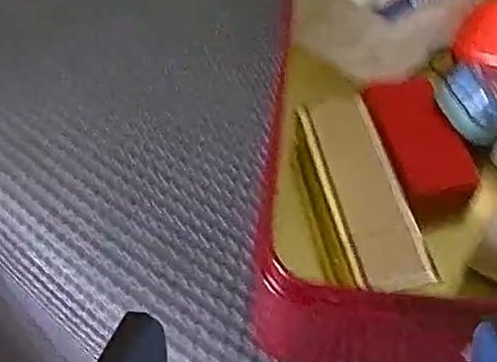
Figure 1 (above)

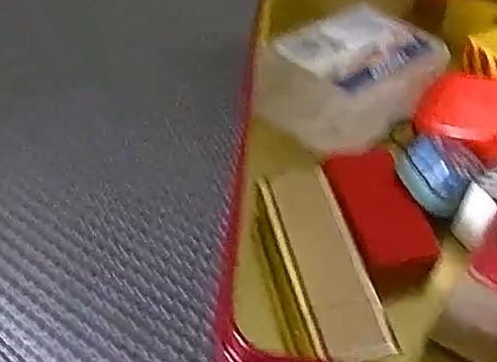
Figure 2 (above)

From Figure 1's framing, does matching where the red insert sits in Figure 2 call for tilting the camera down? no
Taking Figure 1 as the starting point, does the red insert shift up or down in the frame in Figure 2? down
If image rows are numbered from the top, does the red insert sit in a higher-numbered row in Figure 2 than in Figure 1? yes
